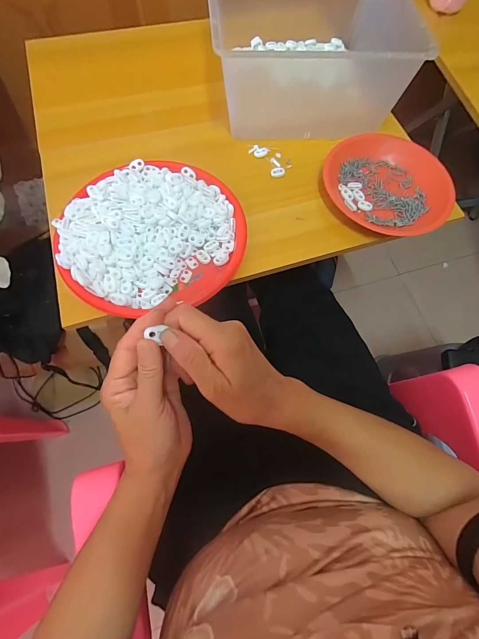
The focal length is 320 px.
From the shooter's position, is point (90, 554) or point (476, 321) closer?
point (90, 554)

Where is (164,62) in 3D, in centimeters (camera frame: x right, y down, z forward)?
(-13.8, -48.3, 58.4)

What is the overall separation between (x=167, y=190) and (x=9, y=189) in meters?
0.791

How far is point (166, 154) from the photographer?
0.510 m

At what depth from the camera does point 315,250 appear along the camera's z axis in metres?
0.457

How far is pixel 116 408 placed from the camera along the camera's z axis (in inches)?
10.59

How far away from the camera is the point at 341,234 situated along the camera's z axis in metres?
0.460

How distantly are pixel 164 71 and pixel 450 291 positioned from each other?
945 millimetres

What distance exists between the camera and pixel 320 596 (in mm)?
242

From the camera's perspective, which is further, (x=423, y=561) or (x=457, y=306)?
(x=457, y=306)

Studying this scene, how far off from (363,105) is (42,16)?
716 mm

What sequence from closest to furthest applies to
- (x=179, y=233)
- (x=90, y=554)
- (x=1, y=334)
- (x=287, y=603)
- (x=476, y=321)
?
1. (x=287, y=603)
2. (x=90, y=554)
3. (x=179, y=233)
4. (x=1, y=334)
5. (x=476, y=321)

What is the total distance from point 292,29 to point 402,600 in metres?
0.989

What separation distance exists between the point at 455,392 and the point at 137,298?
1.333 ft

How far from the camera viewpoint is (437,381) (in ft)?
1.337

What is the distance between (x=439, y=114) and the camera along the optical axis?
79.5 cm

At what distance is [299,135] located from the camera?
0.514 m

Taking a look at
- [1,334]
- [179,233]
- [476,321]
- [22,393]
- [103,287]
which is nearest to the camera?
[103,287]

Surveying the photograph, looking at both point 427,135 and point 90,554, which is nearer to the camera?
point 90,554

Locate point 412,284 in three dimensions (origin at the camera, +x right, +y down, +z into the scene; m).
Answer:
(0.556, -0.116, 1.004)

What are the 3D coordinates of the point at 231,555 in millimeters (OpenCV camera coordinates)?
(-6, 199, 288)

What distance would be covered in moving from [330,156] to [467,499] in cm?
44.8

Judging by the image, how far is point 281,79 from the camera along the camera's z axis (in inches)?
21.20
